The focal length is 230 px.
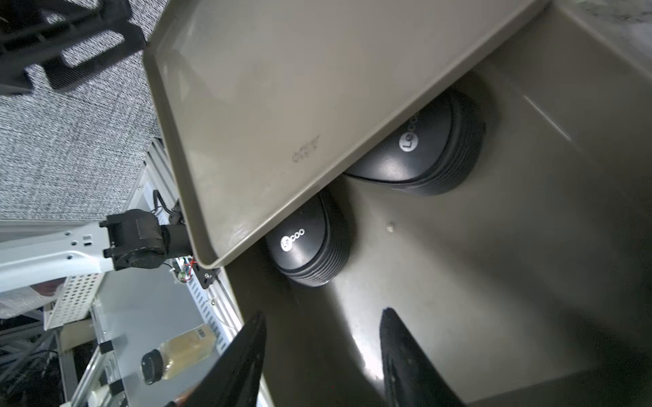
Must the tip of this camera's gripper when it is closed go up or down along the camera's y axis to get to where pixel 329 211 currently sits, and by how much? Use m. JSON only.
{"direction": "up", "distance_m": 0.042}

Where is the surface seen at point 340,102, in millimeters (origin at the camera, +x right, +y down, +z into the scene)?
(11, -43, 112)

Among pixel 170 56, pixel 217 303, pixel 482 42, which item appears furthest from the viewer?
pixel 217 303

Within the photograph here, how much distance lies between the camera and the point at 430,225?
0.140 metres

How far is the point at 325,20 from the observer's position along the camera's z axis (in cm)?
11.9

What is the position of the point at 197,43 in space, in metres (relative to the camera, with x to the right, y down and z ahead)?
(-0.093, -0.111, 0.176)

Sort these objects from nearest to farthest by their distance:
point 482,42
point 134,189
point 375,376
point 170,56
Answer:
1. point 482,42
2. point 375,376
3. point 170,56
4. point 134,189

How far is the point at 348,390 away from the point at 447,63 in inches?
7.52

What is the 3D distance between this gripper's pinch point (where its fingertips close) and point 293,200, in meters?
0.055

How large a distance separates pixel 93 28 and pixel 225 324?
40.1 centimetres

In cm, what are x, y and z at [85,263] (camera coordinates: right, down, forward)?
(-33.9, 9.0, 33.3)

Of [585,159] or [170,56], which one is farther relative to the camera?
[170,56]

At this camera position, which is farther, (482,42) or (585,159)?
(585,159)

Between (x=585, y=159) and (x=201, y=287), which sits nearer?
(x=585, y=159)

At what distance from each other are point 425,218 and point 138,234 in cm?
41.1

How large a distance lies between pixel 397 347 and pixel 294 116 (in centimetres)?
10.8

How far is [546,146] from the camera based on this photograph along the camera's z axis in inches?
4.53

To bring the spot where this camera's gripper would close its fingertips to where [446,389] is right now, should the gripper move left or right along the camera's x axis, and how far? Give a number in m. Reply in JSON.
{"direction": "right", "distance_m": 0.029}

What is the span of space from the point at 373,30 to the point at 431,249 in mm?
116

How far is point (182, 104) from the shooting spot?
0.180 m

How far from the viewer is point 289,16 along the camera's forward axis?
133mm

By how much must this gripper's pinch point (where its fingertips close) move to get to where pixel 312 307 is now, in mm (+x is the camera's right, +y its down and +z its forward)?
(-5, 29, 82)

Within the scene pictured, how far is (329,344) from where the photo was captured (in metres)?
0.169

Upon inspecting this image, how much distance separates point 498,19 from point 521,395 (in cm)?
15.8

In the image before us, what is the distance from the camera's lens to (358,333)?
0.523 feet

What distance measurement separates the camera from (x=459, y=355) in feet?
0.422

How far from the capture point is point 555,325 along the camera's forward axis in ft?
0.362
